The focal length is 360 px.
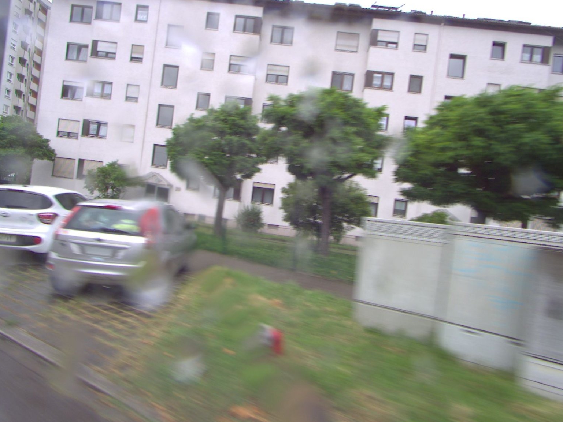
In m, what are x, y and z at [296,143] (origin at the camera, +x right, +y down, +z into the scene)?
(0.39, -1.71, 9.58)

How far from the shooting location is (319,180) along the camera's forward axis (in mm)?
9471

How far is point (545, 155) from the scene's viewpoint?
7116 millimetres

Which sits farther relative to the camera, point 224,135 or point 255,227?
point 255,227

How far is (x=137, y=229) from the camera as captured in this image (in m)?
5.31

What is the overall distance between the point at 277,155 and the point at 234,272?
486 cm

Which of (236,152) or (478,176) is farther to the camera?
(236,152)

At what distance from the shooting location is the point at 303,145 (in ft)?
31.1

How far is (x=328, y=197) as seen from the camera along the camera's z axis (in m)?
11.0

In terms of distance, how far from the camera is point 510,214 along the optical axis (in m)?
8.64

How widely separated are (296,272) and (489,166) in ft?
18.6

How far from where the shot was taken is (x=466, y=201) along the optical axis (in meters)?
8.71

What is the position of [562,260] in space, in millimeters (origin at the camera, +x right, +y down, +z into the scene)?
(2808, 474, 3631)

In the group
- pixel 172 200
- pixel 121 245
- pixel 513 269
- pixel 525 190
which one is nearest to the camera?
pixel 513 269

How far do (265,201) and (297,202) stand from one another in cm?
1307

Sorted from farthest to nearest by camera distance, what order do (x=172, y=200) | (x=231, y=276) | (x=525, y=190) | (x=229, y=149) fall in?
(x=172, y=200)
(x=229, y=149)
(x=525, y=190)
(x=231, y=276)

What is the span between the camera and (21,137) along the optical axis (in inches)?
944

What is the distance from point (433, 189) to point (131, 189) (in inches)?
836

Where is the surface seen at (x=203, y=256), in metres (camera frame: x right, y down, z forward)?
(-2.26, 1.27, 10.40)

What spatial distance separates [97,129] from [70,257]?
2410 cm

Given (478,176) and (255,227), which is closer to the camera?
(478,176)

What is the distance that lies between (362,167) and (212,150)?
17.2 ft

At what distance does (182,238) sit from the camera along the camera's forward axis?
6.85 m
